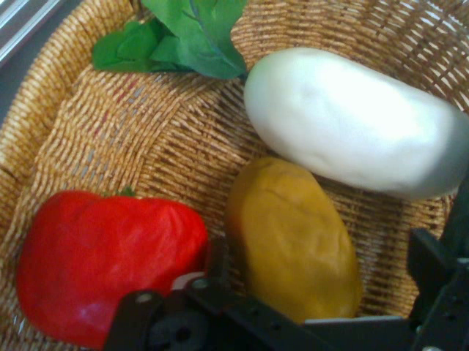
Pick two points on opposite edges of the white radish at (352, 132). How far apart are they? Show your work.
Actual size ≈ 5.7 cm
Opposite edges: (334, 179), (378, 72)
Size in pixels = sqrt((378 - 334)^2 + (179 - 72)^2) = 116 px
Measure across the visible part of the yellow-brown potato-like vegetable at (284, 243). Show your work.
Actual size ≈ 5.1 cm
Opposite edges: (236, 258), (344, 226)
Size in pixels = sqrt((344 - 236)^2 + (258 - 226)^2) = 113 px
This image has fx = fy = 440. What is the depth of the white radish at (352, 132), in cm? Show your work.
Distance from the camera = focal length * actual size / size in pixels = 440 * 5.7 / 116 = 21.6 cm
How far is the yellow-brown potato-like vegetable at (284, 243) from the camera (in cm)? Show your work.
Distance from the camera = focal length * actual size / size in pixels = 440 * 5.1 / 113 = 19.9 cm
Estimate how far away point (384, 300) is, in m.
0.241
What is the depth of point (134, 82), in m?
0.241
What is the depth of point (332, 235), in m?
0.189
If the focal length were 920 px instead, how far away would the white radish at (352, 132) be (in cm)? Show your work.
Distance from the camera = focal length * actual size / size in pixels = 920 * 5.7 / 116 = 45.2 cm
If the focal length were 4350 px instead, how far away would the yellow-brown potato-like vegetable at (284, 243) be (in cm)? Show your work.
Distance from the camera = focal length * actual size / size in pixels = 4350 * 5.1 / 113 = 196.3 cm
